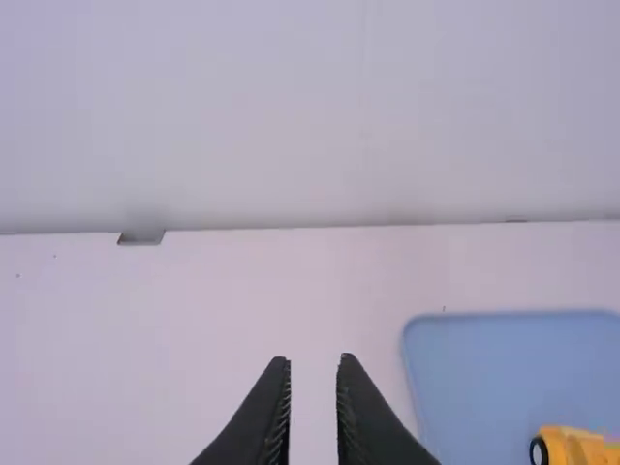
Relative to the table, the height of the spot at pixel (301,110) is 6.8 inches.
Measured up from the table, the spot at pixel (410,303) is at 0.0 inches.
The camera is 14.2 inches above the table.
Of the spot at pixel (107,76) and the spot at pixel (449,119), the spot at pixel (107,76) is higher.
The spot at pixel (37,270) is 0.0 inches above the table.
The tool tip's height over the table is 10.8 inches.
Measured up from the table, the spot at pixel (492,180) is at 2.6 inches.
